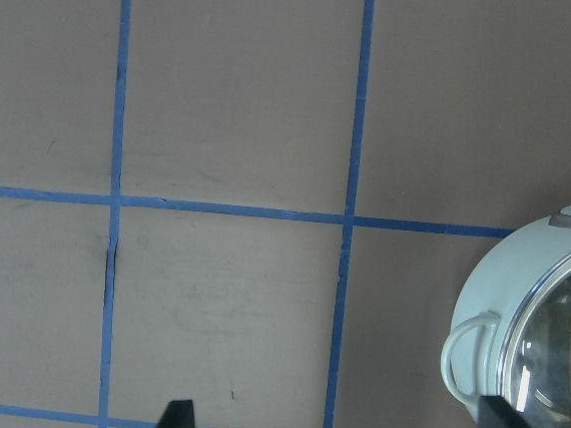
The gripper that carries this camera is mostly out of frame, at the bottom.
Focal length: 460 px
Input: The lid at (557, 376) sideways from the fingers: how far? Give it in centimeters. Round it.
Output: About 23 cm right, I think.
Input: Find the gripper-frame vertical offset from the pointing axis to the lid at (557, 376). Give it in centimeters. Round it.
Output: Shift 10 cm down.
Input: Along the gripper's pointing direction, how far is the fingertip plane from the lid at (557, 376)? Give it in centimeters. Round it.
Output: About 26 cm.
